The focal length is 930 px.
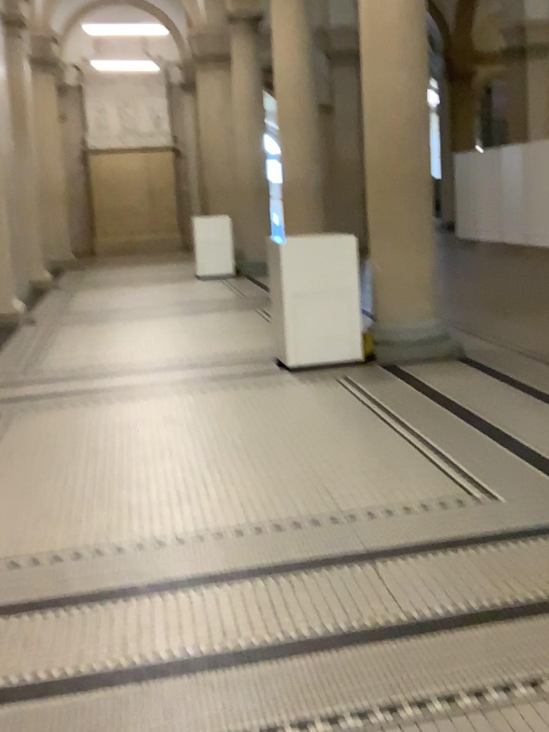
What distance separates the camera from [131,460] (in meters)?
4.87

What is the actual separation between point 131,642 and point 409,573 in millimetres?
992

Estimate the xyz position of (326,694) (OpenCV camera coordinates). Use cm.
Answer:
(14, 90, 260)

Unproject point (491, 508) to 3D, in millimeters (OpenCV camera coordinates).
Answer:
(908, 594, 3888)

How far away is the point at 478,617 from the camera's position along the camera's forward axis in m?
2.97

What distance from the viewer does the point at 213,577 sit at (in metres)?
3.46

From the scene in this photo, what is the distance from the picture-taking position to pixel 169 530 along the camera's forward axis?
157 inches

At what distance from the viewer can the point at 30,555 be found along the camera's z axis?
12.6 ft

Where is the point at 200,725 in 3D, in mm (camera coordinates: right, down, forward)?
(-192, 944, 2529)

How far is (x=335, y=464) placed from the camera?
4.58 metres

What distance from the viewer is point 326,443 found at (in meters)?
4.90

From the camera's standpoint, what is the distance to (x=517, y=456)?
4.44 m

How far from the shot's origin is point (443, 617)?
9.80 feet
